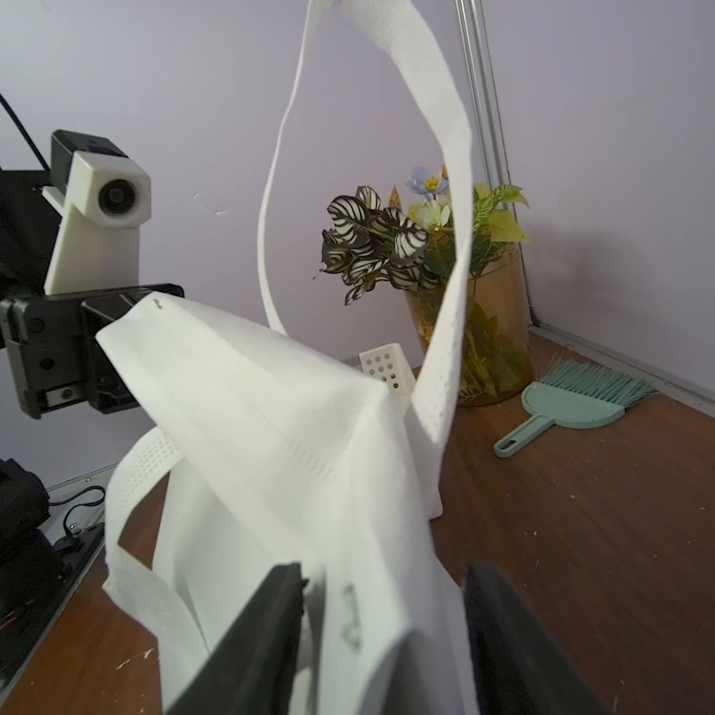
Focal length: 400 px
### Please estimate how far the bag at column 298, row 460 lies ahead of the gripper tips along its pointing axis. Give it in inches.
Something like 1.2 inches.

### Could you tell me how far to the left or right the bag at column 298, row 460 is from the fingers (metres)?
Roughly 0.020 metres to the left.

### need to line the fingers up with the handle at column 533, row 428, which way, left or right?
right

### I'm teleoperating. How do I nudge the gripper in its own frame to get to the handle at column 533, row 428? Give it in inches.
You'd move 7.6 inches to the right, 7.4 inches down and 12.8 inches forward.

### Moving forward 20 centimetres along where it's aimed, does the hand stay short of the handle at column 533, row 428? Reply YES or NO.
YES

